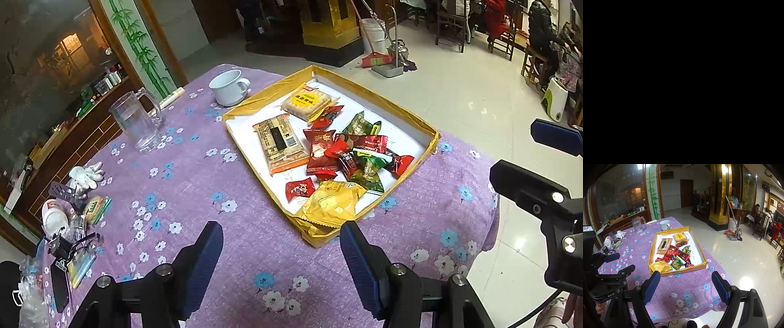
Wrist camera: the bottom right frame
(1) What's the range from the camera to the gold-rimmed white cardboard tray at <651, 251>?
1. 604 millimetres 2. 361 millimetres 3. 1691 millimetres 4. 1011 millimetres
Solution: 2.
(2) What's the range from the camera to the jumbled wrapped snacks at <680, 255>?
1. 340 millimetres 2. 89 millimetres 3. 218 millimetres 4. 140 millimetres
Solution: 1.
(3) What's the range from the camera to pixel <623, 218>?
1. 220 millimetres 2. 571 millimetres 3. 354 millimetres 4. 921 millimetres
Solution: 4.
